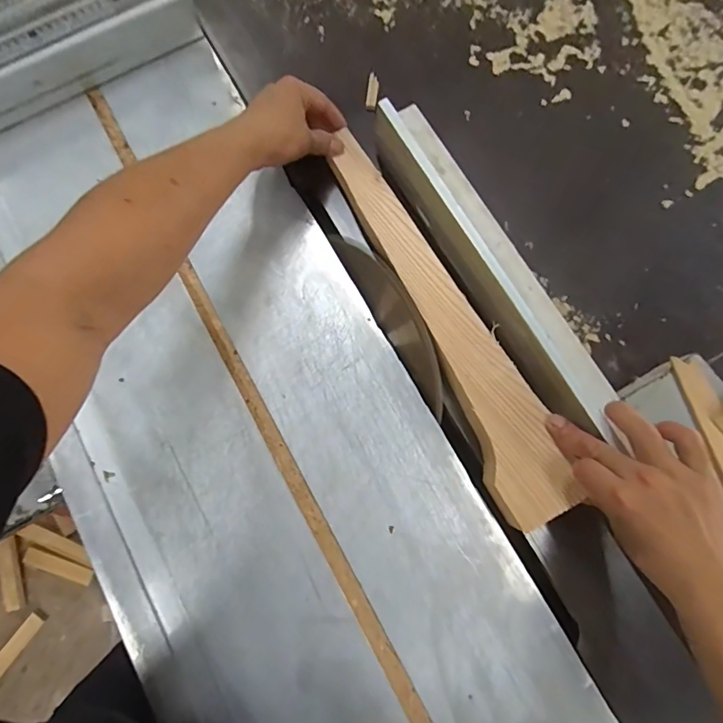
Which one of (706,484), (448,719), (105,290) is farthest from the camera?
(448,719)

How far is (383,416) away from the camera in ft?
1.55

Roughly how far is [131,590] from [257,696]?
0.16 m

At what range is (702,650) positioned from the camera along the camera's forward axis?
297mm

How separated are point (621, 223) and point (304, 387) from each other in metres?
0.41

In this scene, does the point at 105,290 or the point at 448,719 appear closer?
the point at 105,290

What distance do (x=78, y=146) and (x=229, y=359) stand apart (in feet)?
1.12

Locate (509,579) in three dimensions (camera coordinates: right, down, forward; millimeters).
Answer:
(145, 214, 438)

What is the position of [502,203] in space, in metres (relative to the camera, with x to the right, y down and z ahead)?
(0.167, -0.186, 0.527)

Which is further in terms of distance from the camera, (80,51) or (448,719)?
(80,51)

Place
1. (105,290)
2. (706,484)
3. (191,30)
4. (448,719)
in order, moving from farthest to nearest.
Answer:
(191,30)
(448,719)
(706,484)
(105,290)

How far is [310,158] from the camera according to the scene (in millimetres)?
521

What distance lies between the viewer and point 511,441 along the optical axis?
41.7 centimetres

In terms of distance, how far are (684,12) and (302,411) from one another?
0.69 meters

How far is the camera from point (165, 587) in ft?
1.46

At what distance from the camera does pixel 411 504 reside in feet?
1.49

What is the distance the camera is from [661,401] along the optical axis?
0.41 m

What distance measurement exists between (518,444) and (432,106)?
0.42 meters

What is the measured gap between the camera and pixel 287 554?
1.469 feet

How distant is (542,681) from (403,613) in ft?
0.47

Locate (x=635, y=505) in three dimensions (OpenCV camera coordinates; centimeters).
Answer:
(20.1, 10.6, 32.7)

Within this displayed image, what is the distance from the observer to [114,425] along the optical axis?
0.48m
